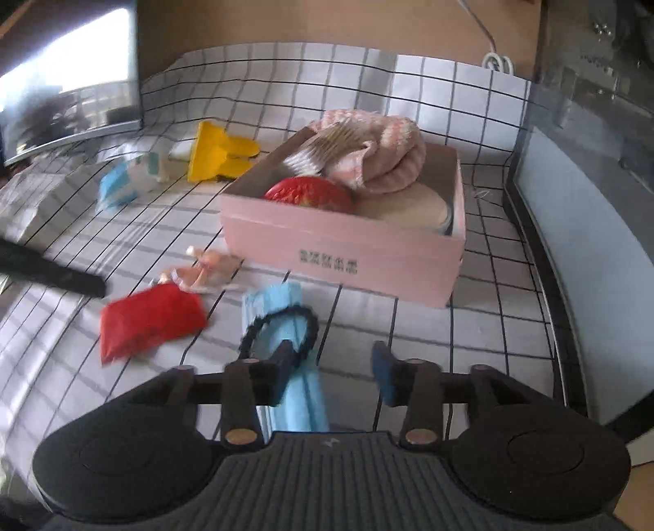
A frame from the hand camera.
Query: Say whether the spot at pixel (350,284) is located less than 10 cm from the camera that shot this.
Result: No.
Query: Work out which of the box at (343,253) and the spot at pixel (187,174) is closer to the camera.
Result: The box at (343,253).
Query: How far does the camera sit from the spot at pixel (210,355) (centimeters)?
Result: 20.2 cm.
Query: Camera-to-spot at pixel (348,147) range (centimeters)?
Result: 25.8 cm.
